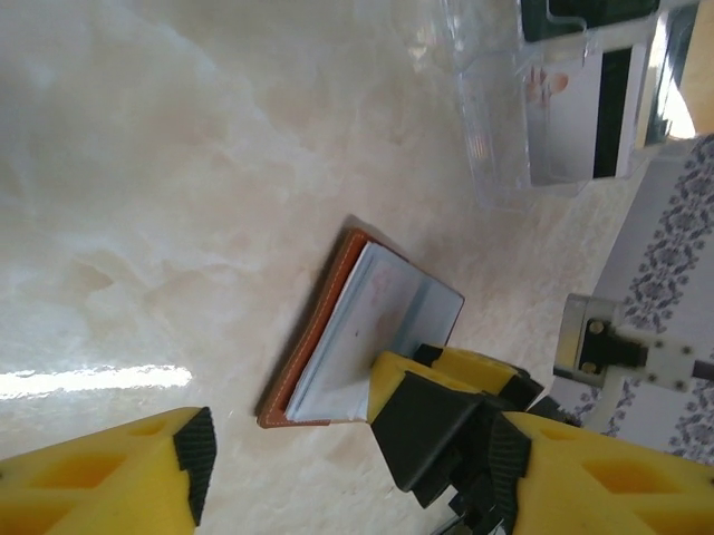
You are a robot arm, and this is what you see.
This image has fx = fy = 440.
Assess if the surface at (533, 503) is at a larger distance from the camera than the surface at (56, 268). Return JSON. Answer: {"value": false}
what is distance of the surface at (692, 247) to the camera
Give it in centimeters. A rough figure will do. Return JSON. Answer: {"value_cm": 68}
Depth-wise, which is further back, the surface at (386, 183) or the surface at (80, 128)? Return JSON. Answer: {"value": "surface at (386, 183)"}
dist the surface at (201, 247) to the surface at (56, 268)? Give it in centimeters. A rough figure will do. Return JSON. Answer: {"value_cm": 5}
